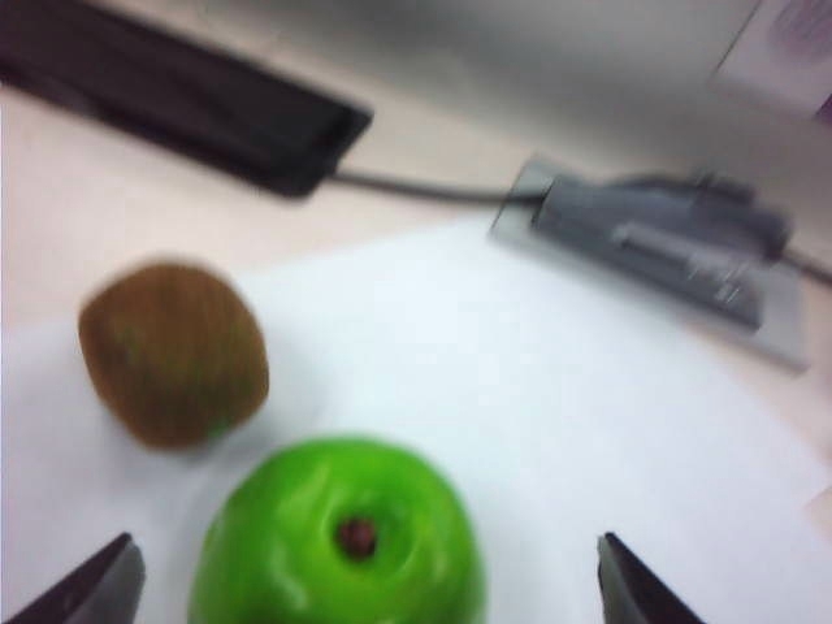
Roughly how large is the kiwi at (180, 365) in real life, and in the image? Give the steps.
True span ≈ 6.5 cm
Edges: (132, 269), (216, 436)
Span in the image = √((216 − 132)² + (436 − 269)²) = 187 px
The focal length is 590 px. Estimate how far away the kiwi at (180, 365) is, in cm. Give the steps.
Depth = focal length × true span ÷ span in the image = 590 × 6.5 ÷ 187 = 20.5 cm
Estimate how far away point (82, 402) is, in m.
0.217
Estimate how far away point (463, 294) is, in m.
0.298
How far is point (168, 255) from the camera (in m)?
0.273
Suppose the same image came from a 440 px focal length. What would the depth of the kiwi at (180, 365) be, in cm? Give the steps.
Depth = focal length × true span ÷ span in the image = 440 × 6.5 ÷ 187 = 15.3 cm
